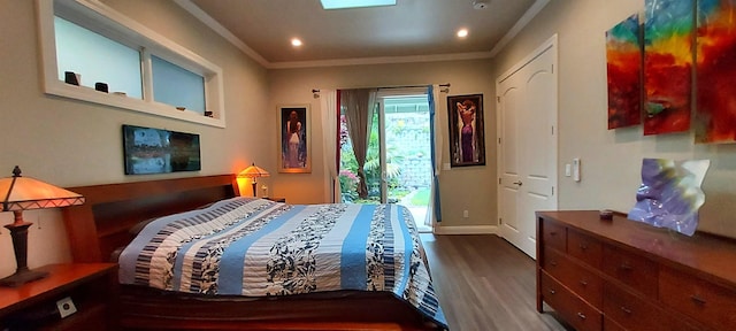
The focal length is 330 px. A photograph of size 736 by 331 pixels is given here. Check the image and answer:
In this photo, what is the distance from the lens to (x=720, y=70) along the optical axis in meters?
1.51

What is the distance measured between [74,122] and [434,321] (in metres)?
2.44

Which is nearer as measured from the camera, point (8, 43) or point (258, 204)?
point (8, 43)

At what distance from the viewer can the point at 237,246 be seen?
6.61ft

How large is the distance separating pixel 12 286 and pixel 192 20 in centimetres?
266

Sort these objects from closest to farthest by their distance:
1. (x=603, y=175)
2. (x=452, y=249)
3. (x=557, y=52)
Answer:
(x=603, y=175)
(x=557, y=52)
(x=452, y=249)

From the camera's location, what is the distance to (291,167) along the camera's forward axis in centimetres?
512

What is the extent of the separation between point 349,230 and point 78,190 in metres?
1.67

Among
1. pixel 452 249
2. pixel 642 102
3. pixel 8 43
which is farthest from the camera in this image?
pixel 452 249

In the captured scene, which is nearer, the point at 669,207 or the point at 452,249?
the point at 669,207

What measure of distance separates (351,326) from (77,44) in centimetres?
254

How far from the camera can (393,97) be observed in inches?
196

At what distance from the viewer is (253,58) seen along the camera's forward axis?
15.0ft

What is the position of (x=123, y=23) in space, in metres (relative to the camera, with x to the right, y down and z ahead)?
(-1.78, -1.03, 2.39)

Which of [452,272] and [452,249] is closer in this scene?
[452,272]

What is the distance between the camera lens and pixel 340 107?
4980mm

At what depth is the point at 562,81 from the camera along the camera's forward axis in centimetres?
298

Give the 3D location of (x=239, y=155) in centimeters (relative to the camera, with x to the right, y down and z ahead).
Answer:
(-158, -12, 405)

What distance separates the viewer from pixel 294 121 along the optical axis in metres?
5.09

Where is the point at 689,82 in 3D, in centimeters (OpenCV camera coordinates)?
(166, -43, 169)

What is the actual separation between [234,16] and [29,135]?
2.23 metres

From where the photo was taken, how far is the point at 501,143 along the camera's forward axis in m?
4.64

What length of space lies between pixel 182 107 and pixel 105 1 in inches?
41.3
